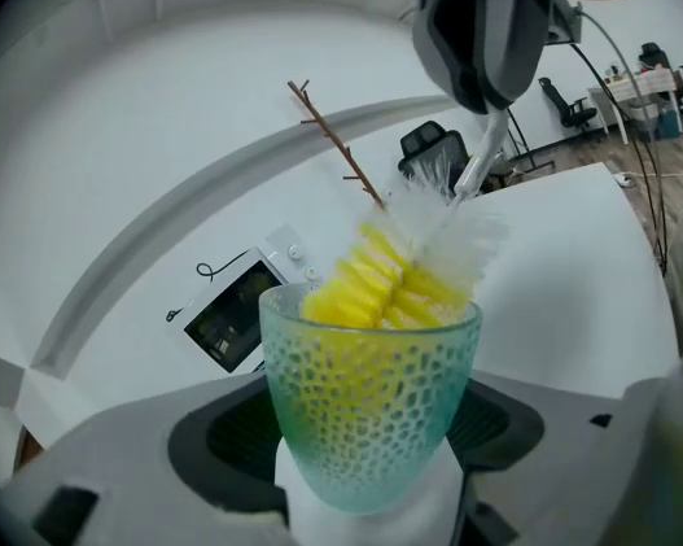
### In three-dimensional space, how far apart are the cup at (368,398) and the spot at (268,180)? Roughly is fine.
roughly 113 cm

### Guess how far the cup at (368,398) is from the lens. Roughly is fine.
roughly 5 cm

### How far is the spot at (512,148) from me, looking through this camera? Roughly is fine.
roughly 212 cm

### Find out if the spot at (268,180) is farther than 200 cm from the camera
no

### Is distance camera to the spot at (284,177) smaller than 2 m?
yes

